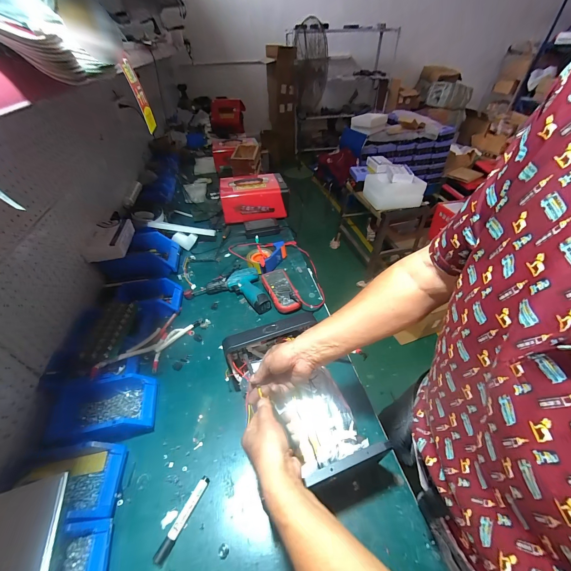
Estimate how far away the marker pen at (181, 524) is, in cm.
47.4
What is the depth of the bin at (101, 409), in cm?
57.4
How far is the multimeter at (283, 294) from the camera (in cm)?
87.3
